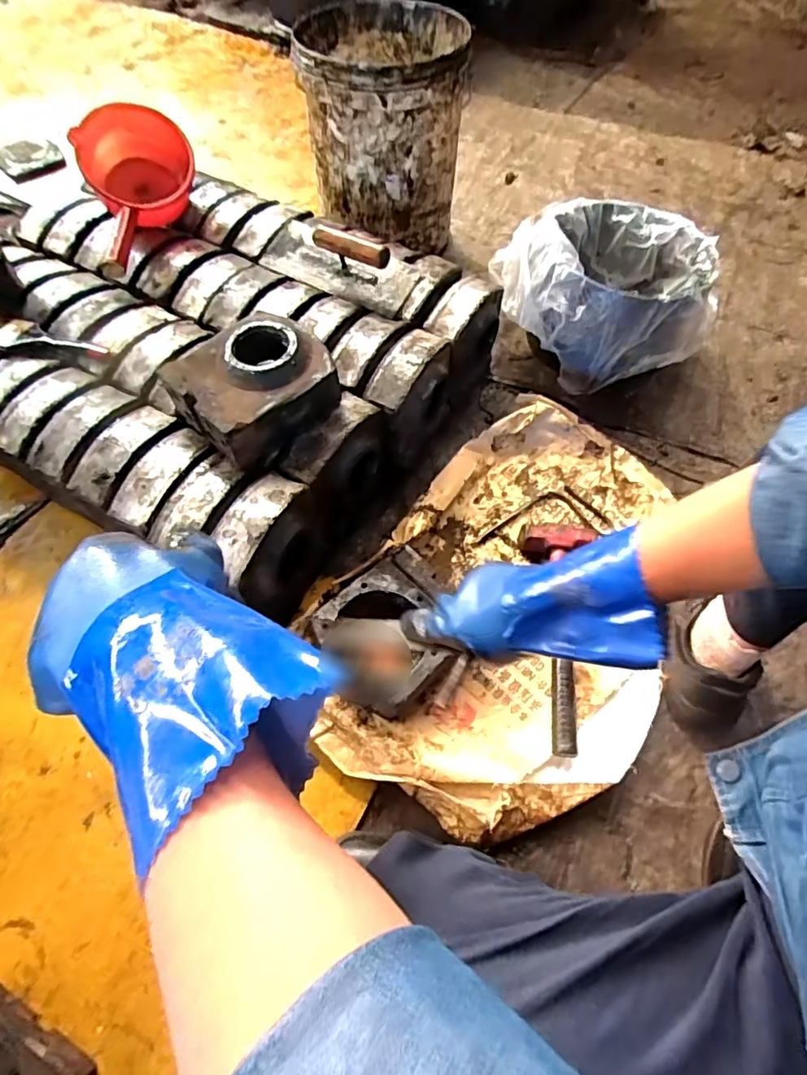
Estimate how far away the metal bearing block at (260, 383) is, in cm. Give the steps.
Edge pixels: (197, 431), (312, 335)
True size ≈ 19.9 cm
Size in the image = sqrt((312 - 197)^2 + (431 - 335)^2) = 150 px
Focal length ≈ 540 px
Depth = focal length * true size / size in the image = 540 * 19.9 / 150 = 71.6 cm
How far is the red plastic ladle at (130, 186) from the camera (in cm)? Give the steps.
Edge pixels: (82, 119), (124, 273)
True size ≈ 26.2 cm
Size in the image = sqrt((124 - 82)^2 + (273 - 119)^2) = 160 px
Depth = focal length * true size / size in the image = 540 * 26.2 / 160 = 88.4 cm
